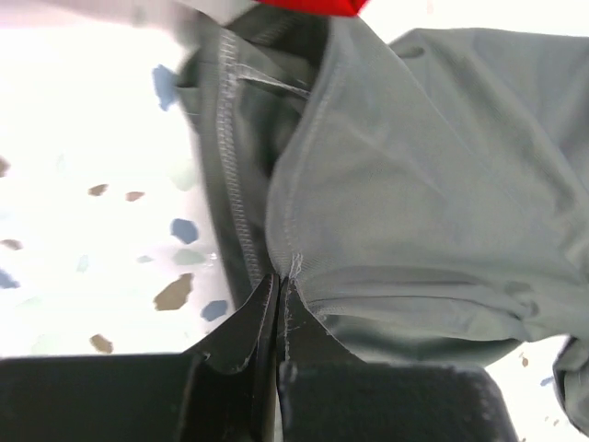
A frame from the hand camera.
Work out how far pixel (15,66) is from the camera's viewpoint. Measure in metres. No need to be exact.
0.15
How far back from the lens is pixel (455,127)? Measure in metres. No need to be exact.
0.24
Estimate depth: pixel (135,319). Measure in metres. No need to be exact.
0.19
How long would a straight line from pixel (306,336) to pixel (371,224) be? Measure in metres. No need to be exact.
0.15
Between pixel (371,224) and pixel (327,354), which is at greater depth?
pixel (371,224)
